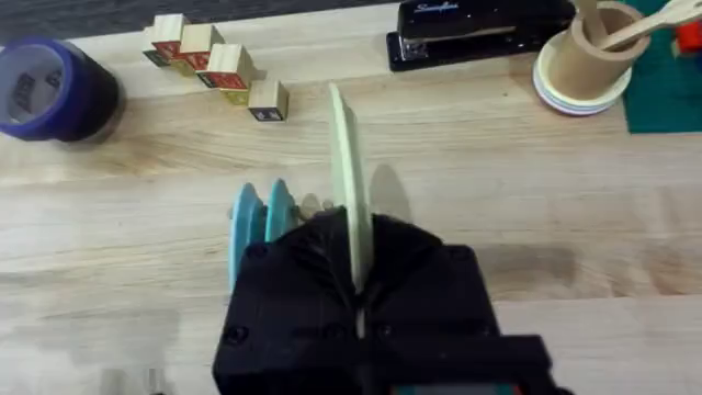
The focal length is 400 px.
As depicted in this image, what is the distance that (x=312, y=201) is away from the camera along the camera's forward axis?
1.258ft

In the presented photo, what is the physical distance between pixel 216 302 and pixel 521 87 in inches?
13.97

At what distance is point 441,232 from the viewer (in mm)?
361

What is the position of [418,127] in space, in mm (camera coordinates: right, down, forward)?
(61, -63, 393)

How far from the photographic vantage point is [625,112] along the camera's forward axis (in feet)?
1.22

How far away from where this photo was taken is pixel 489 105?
0.39m

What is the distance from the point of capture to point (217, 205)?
0.39 m

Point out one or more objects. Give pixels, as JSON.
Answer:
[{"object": "pale cream-yellow round plate", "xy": [350, 180]}]

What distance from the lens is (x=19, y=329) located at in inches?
15.00

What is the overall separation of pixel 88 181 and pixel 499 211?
0.41 meters

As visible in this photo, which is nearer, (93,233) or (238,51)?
(238,51)

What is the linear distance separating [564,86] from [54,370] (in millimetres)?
528

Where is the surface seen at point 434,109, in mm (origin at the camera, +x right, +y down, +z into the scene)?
(78, -82, 397)

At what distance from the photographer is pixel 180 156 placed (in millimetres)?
414

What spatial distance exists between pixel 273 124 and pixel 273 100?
1.31 inches

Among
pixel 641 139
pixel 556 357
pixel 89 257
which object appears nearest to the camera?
pixel 556 357

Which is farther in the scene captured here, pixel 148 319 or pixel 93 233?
pixel 93 233

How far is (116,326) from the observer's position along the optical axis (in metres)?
0.37
